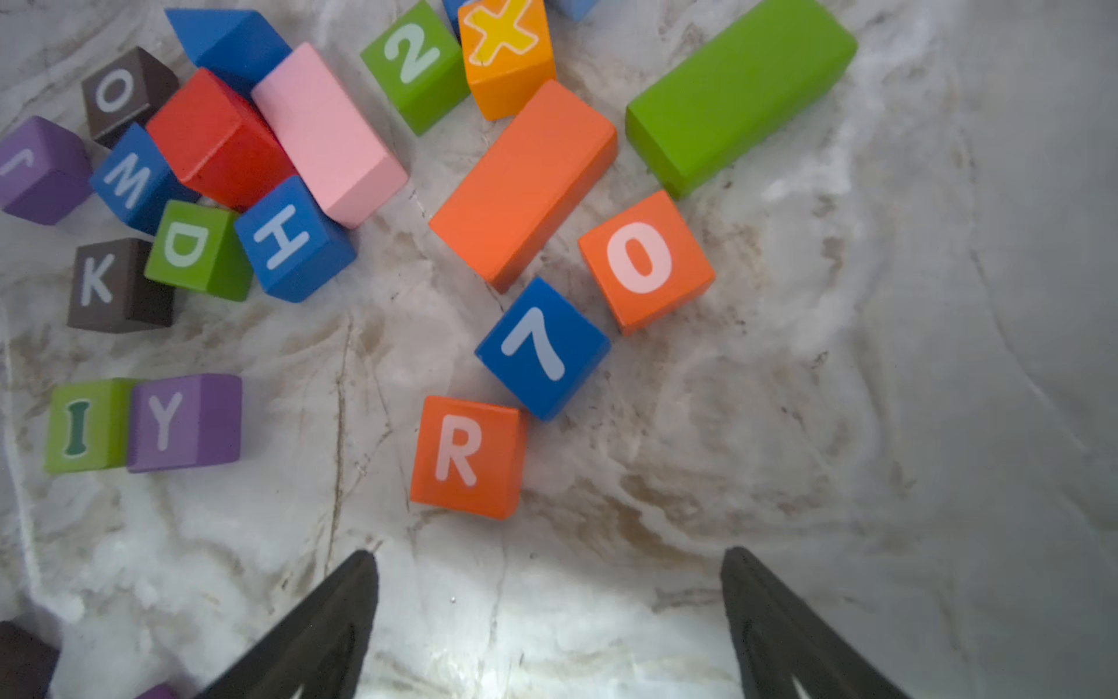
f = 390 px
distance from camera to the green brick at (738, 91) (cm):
11.3
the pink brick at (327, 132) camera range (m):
0.136
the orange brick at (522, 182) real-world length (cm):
5.8
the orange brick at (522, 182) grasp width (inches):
1.2
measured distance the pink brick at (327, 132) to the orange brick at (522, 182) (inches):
2.9
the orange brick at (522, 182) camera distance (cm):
12.1
